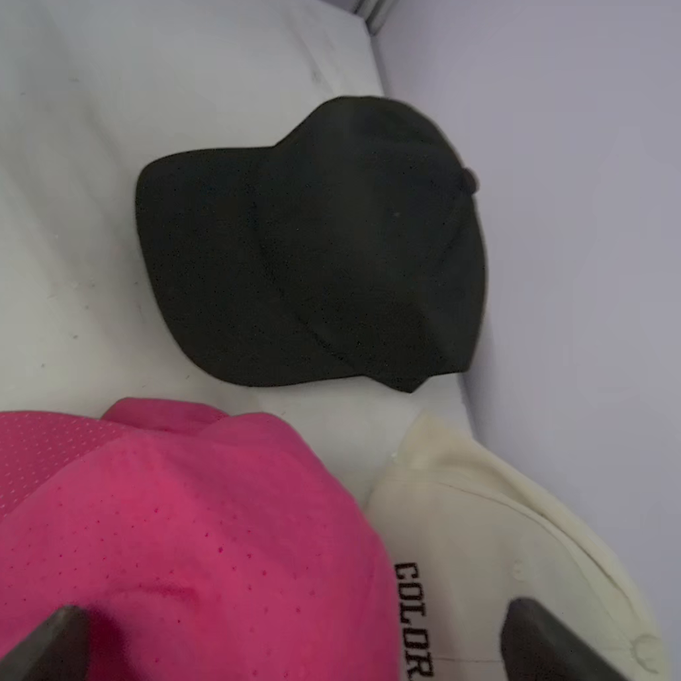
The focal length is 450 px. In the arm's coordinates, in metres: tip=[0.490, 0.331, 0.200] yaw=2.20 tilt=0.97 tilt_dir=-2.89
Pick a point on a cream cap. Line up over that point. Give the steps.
Cream cap: pixel (511, 570)
Where the gripper would land: (141, 597)
Gap right in the image ≈ 0.162 m
Gap up in the image ≈ 0.013 m
Image right, in the arm's axes = (cos(yaw), sin(yaw)) = (cos(2.20), sin(2.20)) = (-0.589, 0.808)
Image up, in the arm's axes = (-sin(yaw), cos(yaw)) = (-0.808, -0.589)
Move = gap right * image right + gap up * image up = 0.162 * (-0.589, 0.808) + 0.013 * (-0.808, -0.589) = (-0.106, 0.123) m
Target = tip + move = (0.490, 0.331) + (-0.106, 0.123) = (0.384, 0.454) m
Distance to move = sqrt((-0.106)^2 + 0.123^2) = 0.162 m
Already lined up (within 0.02 m)? 0.162 >= 0.02, so no
